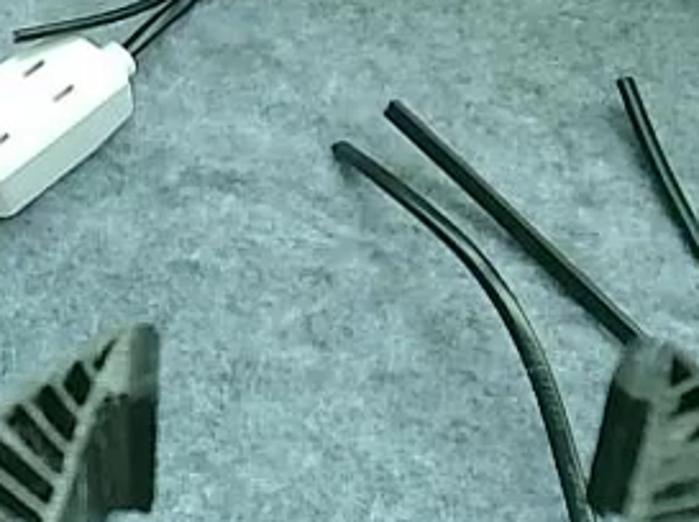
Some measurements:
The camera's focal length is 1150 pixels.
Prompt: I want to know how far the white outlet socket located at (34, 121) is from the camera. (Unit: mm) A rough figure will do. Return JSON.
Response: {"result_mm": 289}

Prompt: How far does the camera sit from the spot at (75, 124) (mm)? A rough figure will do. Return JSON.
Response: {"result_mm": 292}

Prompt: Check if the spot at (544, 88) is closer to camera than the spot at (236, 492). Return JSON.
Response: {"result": false}

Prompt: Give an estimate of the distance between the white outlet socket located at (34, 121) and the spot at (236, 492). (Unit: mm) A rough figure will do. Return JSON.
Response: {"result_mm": 106}

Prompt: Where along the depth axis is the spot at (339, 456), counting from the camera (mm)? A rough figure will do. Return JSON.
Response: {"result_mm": 272}

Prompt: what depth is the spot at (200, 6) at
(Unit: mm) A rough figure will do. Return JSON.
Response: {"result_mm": 331}

